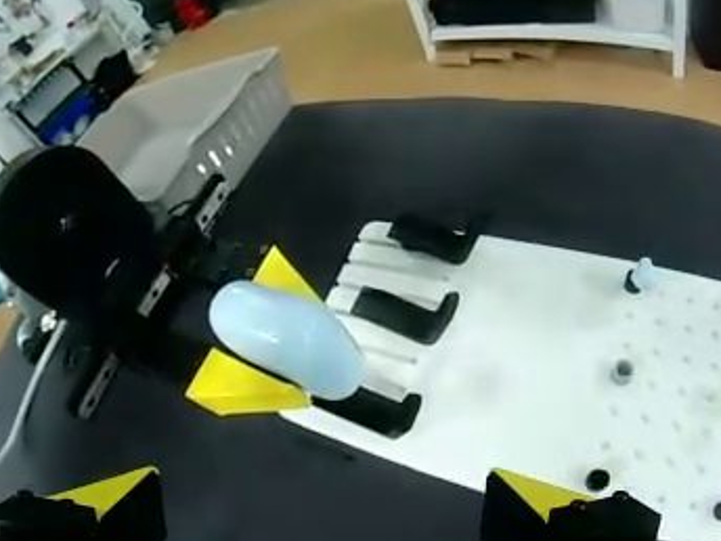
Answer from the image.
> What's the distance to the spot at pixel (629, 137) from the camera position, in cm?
31.3 centimeters
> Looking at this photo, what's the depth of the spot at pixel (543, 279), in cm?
26.2 centimeters
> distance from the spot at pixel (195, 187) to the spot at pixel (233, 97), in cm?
9.9 centimeters
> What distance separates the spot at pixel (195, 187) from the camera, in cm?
39.9 centimeters
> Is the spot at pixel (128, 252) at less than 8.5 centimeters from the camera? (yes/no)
no
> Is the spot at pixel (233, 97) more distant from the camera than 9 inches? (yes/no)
yes
